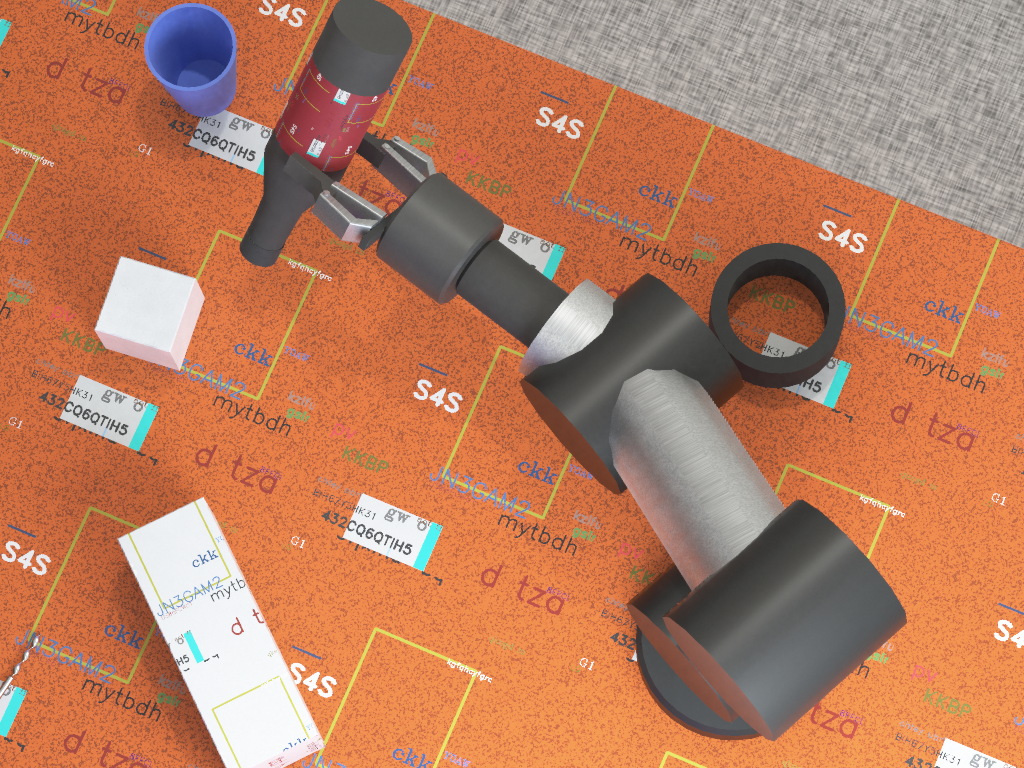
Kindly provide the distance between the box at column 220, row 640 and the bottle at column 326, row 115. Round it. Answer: about 0.4 meters
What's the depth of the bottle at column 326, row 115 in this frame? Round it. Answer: about 2.3 meters
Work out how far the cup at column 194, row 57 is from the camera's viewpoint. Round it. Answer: about 2.5 meters
